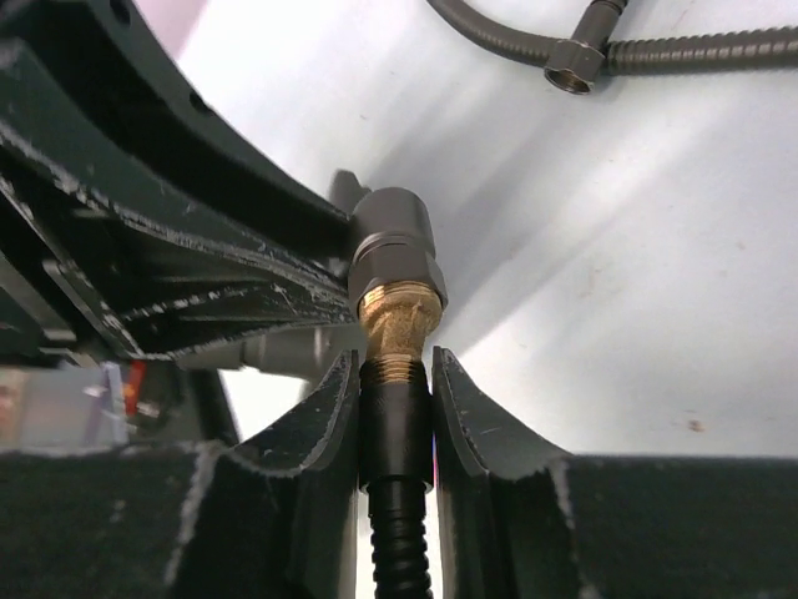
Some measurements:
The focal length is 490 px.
From the tips of the fingers, how far is it to the brass joint?
Answer:
Close to 0.6in.
Report fingertip-to-ribbed hose at (763, 49) range.
Answer:
My estimate: 6.7in.
